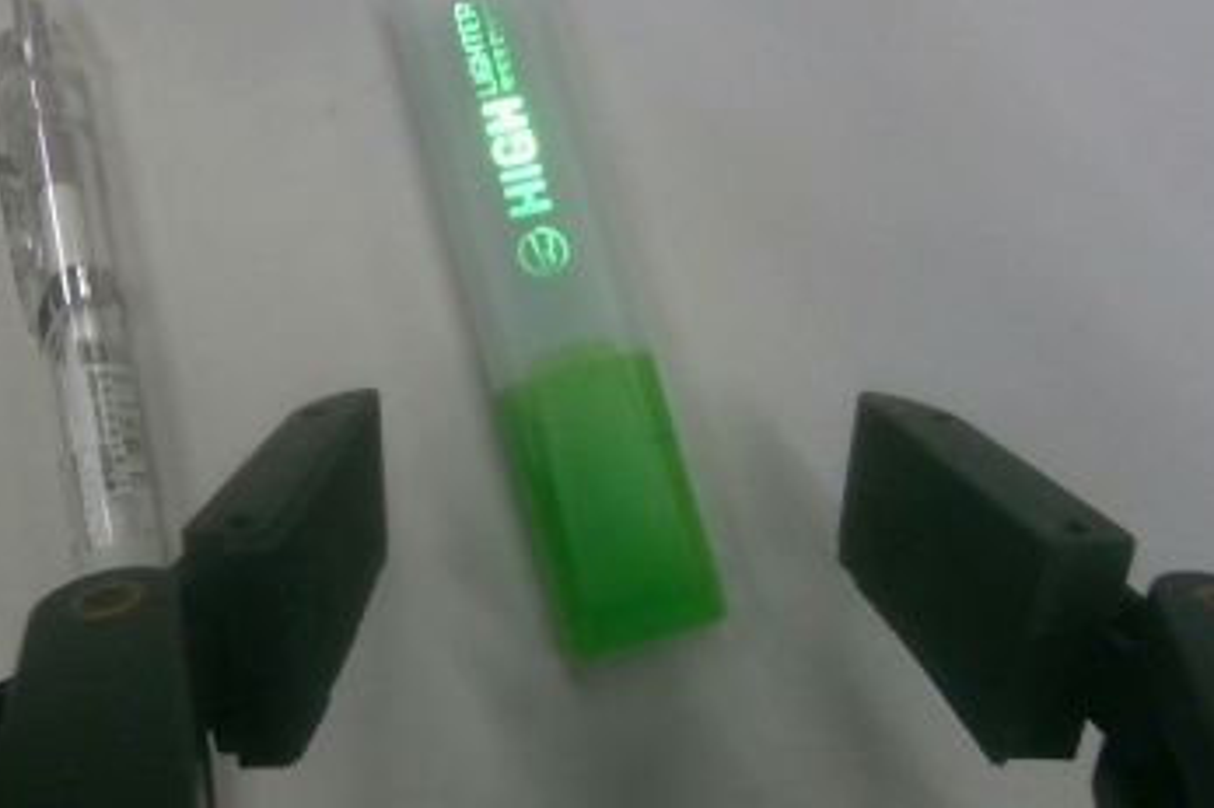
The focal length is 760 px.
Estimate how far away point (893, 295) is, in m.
0.125
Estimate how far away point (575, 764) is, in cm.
11.2
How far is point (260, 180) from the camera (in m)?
0.129
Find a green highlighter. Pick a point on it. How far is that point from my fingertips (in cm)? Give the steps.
Where the fingertips would meet: at (604, 433), depth ≈ 11.2 cm
Green highlighter: at (624, 561), depth ≈ 10.2 cm
Ahead = object depth - fingertip depth = 10.2 - 11.2 = -1.0 cm
Right of the fingertips ≈ 0.2 cm
Down from the fingertips ≈ 1.7 cm
Straight-line distance = √(ahead² + right² + down²) = √((-1.0)² + 0.2² + 1.7²) = 2.0 cm
